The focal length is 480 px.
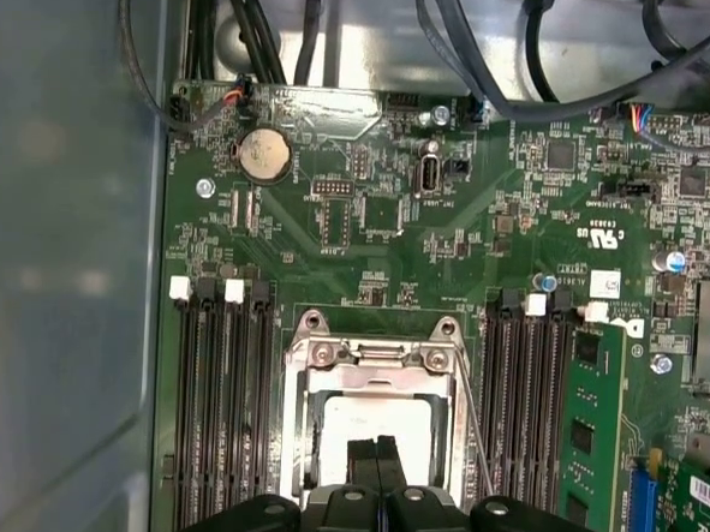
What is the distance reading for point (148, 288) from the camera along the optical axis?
0.606 feet

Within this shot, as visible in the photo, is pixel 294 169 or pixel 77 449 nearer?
pixel 77 449

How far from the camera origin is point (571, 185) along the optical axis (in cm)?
20.1

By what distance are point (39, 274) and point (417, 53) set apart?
172mm

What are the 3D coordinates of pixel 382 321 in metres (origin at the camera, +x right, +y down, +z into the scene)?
(0.011, 0.023, 0.197)

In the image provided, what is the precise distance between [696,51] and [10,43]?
0.737ft

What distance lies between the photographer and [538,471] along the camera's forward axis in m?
0.198

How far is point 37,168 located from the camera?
11.4cm

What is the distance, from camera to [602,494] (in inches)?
6.84

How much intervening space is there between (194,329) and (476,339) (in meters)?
0.115

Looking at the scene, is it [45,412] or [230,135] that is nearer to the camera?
[45,412]

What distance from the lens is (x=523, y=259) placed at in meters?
0.200

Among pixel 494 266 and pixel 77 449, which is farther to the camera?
pixel 494 266

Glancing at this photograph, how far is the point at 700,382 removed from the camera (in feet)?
0.664

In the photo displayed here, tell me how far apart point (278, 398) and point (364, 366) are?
0.038 metres

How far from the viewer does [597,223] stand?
0.202 metres

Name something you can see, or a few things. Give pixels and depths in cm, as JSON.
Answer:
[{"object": "cpu cover", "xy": [379, 357], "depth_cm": 19.1}, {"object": "green memory module", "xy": [589, 418], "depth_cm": 18.2}, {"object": "coin battery", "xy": [262, 155], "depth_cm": 18.8}]

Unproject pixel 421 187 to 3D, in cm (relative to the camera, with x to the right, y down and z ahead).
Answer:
(2.5, -3.0, 18.5)
